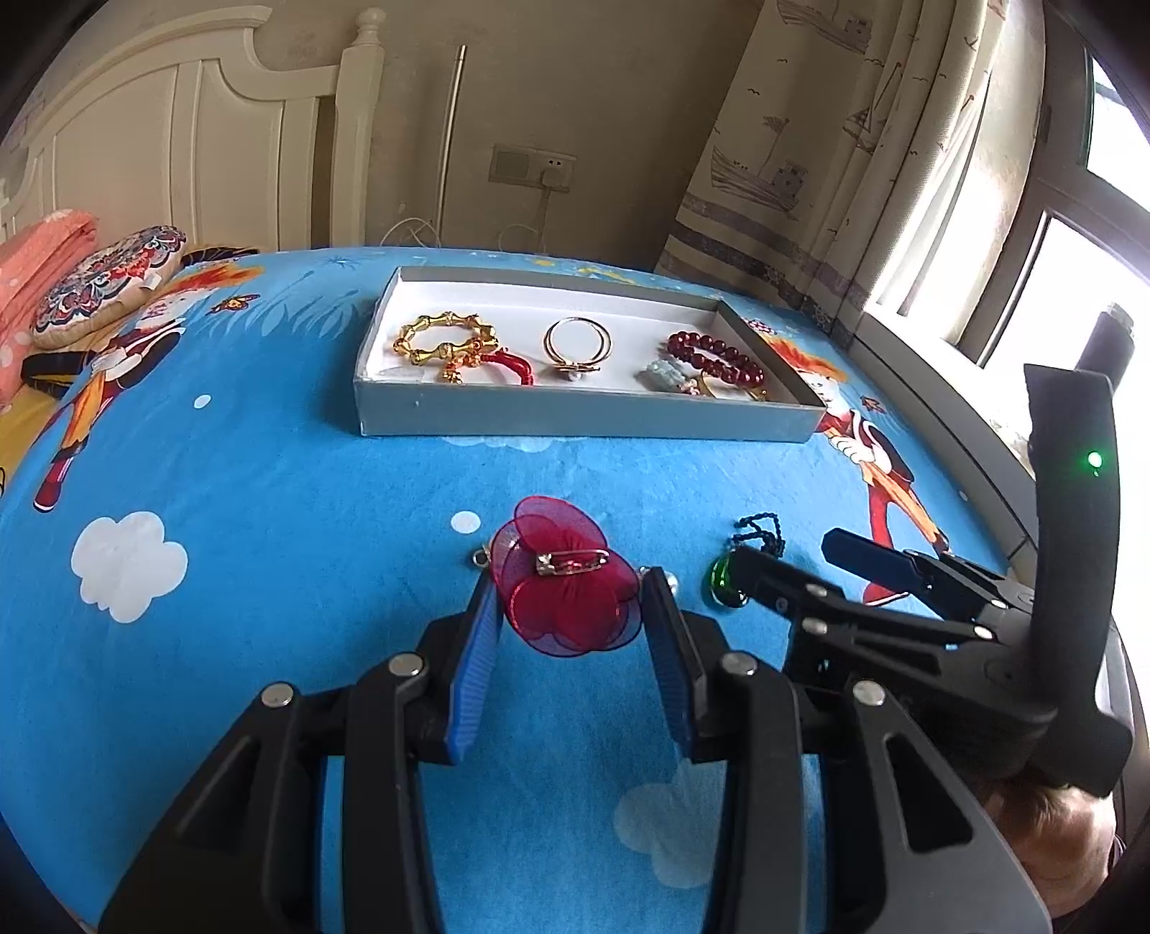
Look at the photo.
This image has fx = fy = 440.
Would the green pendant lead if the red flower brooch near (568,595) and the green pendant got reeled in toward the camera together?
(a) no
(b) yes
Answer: (a)
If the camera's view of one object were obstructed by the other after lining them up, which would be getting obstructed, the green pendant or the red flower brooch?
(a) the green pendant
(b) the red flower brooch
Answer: (a)
